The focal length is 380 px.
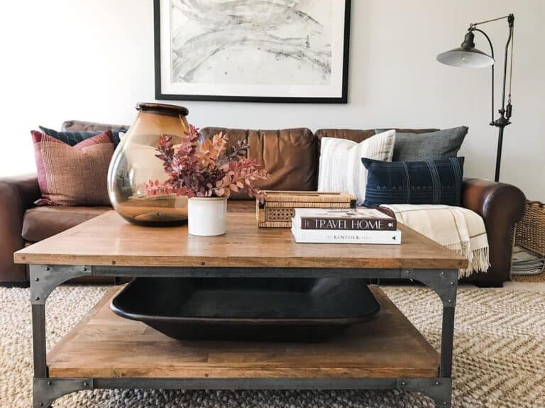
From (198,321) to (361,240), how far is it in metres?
0.43

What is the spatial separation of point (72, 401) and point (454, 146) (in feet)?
7.01

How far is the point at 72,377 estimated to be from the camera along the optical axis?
32.1 inches

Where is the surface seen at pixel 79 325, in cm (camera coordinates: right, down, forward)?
(-52, 32, 102)

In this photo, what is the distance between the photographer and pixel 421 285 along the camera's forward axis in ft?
6.31

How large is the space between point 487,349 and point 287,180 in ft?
4.42

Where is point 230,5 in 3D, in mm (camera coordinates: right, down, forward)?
(-275, -1317, 2533)

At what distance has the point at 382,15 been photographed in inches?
102

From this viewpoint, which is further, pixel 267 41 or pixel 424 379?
pixel 267 41

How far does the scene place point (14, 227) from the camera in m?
1.76

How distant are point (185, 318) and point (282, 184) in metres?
1.51

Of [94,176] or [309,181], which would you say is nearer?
[94,176]

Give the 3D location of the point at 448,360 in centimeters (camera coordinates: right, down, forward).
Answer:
(39, 34, 84)

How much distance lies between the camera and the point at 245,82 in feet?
8.51

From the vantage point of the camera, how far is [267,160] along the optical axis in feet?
7.55

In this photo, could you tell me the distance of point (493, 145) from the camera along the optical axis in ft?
8.76

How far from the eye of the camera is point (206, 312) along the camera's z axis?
103 cm

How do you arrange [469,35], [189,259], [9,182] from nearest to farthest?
1. [189,259]
2. [9,182]
3. [469,35]

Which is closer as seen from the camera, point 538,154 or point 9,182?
point 9,182

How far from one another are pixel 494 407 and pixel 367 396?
0.32 meters

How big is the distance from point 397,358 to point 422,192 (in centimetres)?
125

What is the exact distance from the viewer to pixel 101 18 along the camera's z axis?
253 centimetres

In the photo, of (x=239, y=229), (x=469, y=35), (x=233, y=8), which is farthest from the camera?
(x=233, y=8)
